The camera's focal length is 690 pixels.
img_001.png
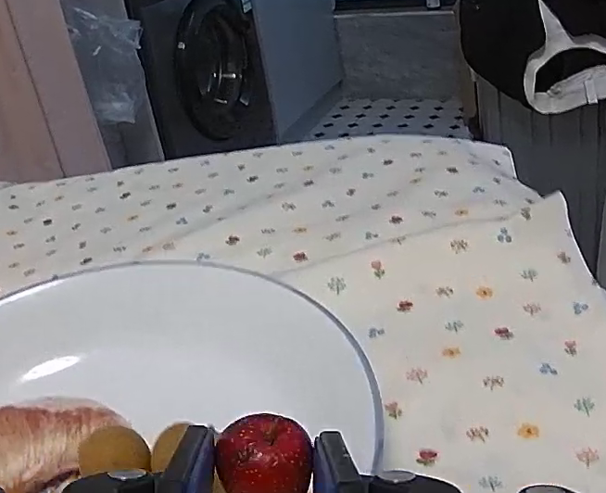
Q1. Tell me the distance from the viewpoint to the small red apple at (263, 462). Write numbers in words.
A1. thirteen centimetres

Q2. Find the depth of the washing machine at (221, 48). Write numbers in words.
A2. one hundred ninety-two centimetres

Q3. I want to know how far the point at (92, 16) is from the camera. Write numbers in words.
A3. one hundred thirty-nine centimetres

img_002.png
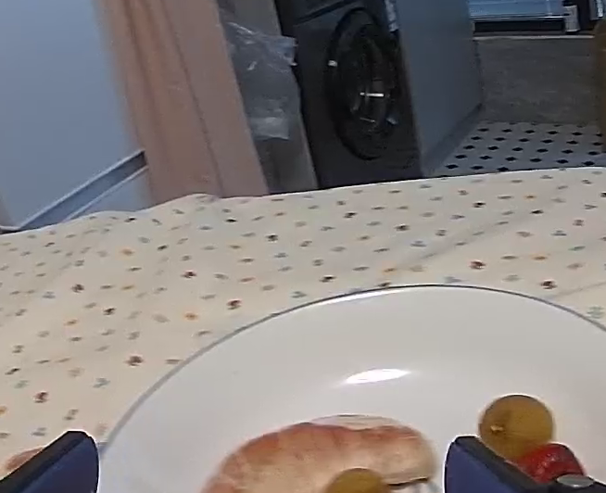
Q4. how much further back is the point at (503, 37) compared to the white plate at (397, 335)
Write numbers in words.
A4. two hundred thirty centimetres

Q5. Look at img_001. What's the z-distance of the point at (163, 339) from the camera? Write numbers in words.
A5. twenty-seven centimetres

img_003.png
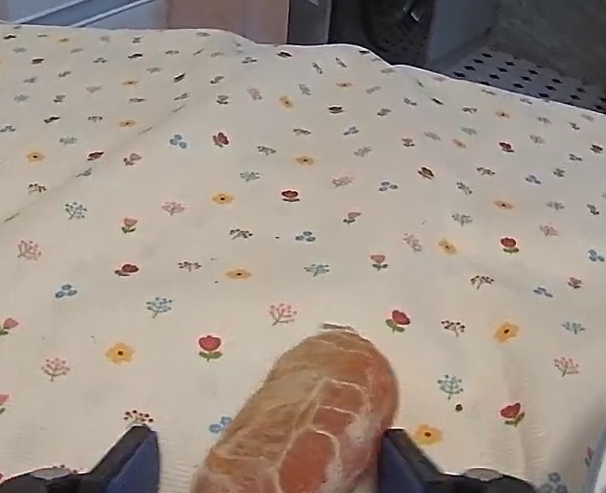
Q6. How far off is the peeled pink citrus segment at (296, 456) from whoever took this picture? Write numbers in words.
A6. thirteen centimetres

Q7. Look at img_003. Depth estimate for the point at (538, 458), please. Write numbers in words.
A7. seventeen centimetres

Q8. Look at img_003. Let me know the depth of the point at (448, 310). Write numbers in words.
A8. twenty-two centimetres

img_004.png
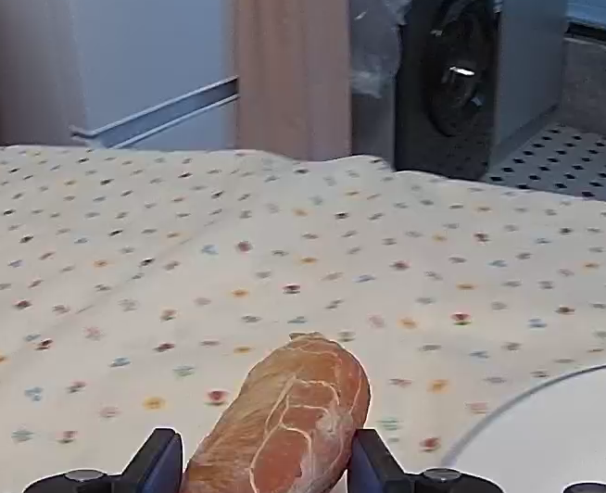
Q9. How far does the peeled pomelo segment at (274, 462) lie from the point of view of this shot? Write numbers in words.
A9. thirteen centimetres

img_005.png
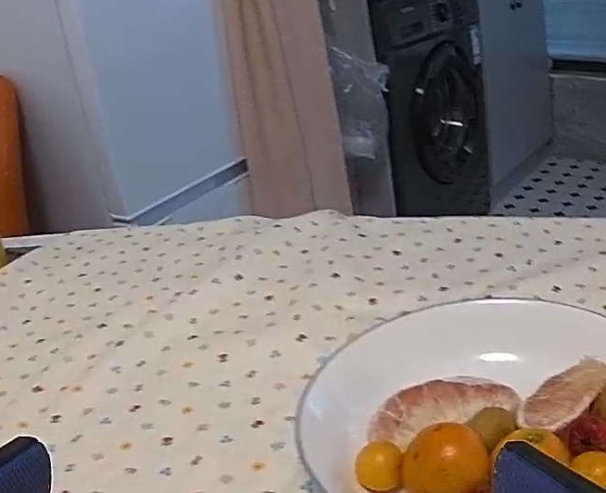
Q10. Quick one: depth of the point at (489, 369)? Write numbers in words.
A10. forty centimetres

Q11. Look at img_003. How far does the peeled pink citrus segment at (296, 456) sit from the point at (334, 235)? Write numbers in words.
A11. twelve centimetres

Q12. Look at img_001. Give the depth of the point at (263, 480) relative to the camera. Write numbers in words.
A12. thirteen centimetres

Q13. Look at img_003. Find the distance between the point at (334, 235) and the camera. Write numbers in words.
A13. twenty-four centimetres

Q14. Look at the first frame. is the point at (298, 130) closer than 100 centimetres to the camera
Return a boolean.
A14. false

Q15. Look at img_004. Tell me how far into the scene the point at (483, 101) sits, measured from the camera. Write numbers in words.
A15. one hundred ninety-nine centimetres

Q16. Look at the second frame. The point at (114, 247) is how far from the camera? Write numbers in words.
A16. forty-nine centimetres

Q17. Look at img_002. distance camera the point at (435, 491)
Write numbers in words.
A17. twenty-four centimetres

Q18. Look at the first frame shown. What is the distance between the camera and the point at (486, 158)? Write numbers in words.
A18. forty-five centimetres

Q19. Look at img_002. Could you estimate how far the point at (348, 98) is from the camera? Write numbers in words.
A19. one hundred eighty-five centimetres

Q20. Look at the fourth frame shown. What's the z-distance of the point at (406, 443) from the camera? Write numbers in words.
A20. twenty-five centimetres

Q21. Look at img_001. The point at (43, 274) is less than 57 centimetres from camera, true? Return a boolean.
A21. true

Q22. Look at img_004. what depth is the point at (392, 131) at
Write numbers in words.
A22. one hundred sixty-five centimetres

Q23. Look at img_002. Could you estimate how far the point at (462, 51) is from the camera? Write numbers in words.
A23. two hundred fifty-four centimetres

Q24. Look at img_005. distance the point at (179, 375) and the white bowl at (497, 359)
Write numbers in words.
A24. twenty-one centimetres

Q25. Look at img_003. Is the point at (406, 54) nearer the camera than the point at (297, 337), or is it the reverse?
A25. the point at (297, 337)

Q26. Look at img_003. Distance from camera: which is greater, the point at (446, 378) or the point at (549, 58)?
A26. the point at (549, 58)

